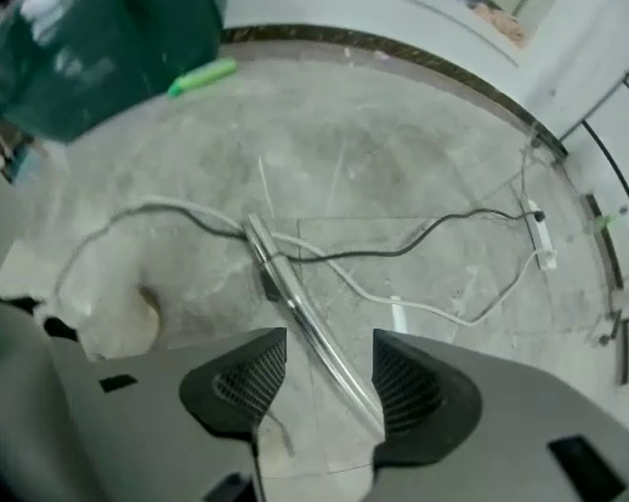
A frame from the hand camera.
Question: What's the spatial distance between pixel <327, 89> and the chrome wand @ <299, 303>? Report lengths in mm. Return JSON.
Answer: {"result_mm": 611}

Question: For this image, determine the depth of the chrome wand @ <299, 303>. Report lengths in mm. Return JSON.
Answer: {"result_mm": 231}

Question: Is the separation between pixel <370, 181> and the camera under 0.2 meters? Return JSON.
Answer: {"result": false}

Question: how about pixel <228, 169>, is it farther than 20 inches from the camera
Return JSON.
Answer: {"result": false}

